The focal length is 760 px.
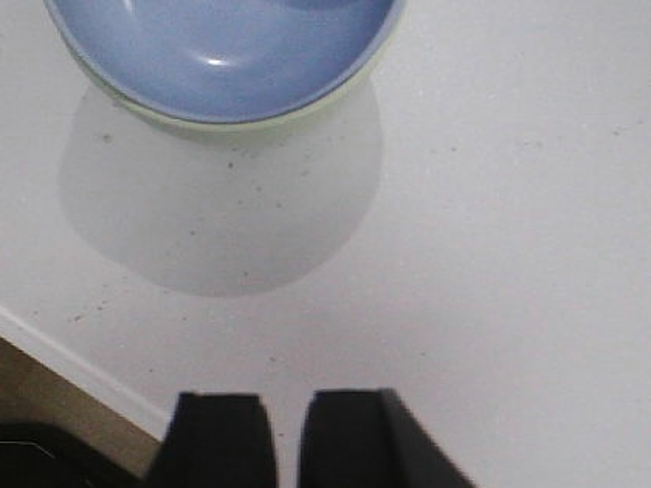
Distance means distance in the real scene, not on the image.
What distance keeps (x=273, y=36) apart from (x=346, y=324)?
12.6 cm

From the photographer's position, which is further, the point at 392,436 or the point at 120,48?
the point at 120,48

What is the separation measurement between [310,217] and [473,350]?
0.08 m

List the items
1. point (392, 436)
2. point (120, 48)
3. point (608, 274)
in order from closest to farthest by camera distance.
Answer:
point (392, 436), point (120, 48), point (608, 274)

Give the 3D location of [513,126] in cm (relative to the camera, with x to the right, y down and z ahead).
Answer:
(8.0, -5.0, 33.3)

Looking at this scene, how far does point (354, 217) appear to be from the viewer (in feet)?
1.05

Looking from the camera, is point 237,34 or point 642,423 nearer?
point 642,423

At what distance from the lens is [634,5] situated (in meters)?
0.35

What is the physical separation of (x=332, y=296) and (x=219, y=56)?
113 mm

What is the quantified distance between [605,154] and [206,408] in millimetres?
268

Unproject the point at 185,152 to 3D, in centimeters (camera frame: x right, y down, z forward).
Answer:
(-6.0, -3.9, 32.5)

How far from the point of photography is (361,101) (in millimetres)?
334

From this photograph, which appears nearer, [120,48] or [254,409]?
[254,409]

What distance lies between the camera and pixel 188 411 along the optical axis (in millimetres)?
105

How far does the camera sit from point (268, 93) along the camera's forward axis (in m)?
0.31

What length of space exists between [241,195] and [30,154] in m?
0.09

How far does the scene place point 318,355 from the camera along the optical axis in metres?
0.30

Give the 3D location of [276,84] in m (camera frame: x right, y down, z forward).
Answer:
(-0.020, -0.065, 0.312)

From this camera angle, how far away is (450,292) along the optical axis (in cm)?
31.2

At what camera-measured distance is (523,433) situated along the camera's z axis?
29.8 cm

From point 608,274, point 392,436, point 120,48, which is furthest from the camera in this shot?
point 608,274

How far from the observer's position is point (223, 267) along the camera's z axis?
311 millimetres

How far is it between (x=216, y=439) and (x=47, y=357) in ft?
0.74
